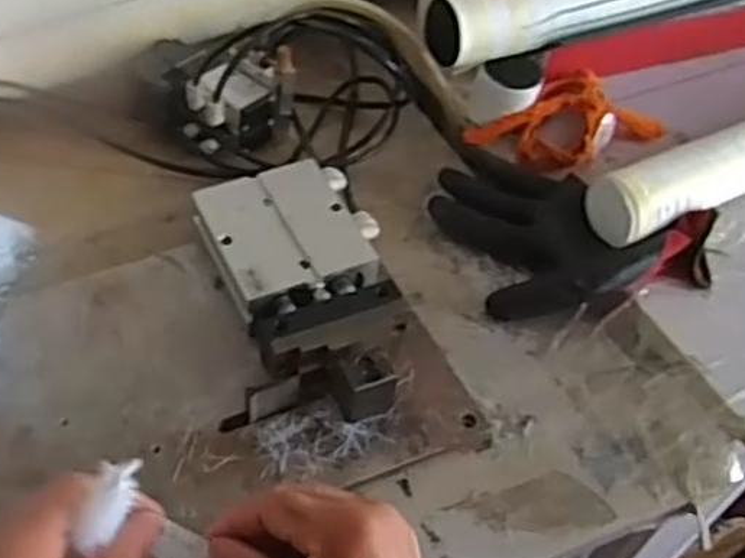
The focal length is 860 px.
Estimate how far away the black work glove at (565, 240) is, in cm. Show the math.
Endpoints: (427, 209), (709, 285)
Actual size: about 21.0 cm
Size in pixels = sqrt((709 - 427)^2 + (285 - 209)^2) = 292 px
Depth = focal length * actual size / size in pixels = 860 * 21.0 / 292 = 61.8 cm
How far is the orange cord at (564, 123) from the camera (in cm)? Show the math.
Endpoints: (464, 137), (664, 131)
Actual size: about 15.9 cm
Size in pixels = sqrt((664 - 464)^2 + (137 - 131)^2) = 200 px
Depth = focal length * actual size / size in pixels = 860 * 15.9 / 200 = 68.4 cm
